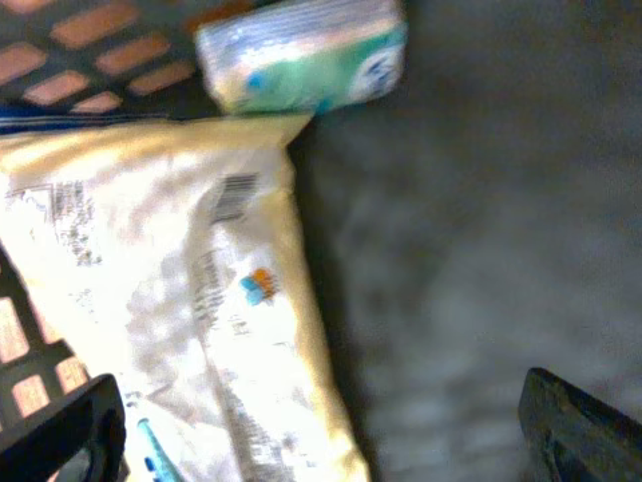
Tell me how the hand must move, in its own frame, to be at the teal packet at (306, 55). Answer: left by 0.6 cm / up by 6.3 cm / forward by 10.6 cm
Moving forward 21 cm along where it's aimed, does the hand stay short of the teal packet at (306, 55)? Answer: nope
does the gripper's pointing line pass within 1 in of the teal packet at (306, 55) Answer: nope
